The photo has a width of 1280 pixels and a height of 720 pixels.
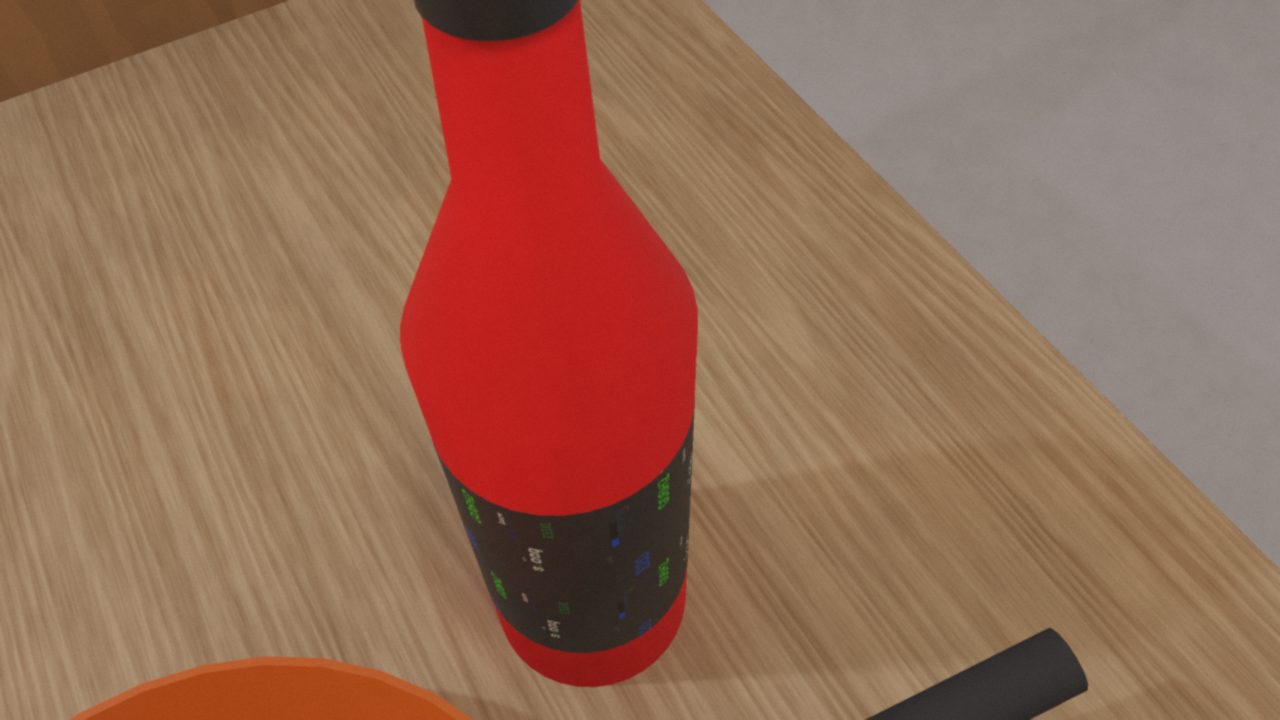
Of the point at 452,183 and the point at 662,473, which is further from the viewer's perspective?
the point at 662,473

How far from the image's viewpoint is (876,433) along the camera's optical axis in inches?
17.95

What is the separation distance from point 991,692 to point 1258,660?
14.8cm

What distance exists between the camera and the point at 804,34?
5.666 feet

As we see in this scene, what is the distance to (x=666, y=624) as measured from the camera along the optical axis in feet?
1.246

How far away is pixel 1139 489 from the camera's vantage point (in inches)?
17.24

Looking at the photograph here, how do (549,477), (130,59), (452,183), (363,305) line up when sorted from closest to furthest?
(452,183) < (549,477) < (363,305) < (130,59)

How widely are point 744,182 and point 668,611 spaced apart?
0.838 feet

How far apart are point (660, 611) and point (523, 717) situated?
0.075 metres

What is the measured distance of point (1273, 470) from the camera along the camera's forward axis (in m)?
1.252

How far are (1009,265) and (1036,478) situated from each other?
3.515 feet

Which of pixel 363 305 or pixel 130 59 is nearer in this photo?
pixel 363 305

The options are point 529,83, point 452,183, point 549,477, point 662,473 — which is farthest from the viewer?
point 662,473

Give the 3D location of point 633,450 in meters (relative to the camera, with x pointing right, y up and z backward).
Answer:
(-0.002, -0.022, -0.256)

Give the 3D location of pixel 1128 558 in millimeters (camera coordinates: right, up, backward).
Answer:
(199, -81, -421)

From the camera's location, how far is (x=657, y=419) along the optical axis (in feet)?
0.832

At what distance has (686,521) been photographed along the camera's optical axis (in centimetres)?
33.6

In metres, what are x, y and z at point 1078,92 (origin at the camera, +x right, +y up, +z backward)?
(0.694, 0.424, -1.634)

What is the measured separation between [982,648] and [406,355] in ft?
0.872

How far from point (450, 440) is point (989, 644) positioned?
25.1 cm

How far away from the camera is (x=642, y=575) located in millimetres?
323

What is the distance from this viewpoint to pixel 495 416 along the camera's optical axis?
23.9cm

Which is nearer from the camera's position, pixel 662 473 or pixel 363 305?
pixel 662 473
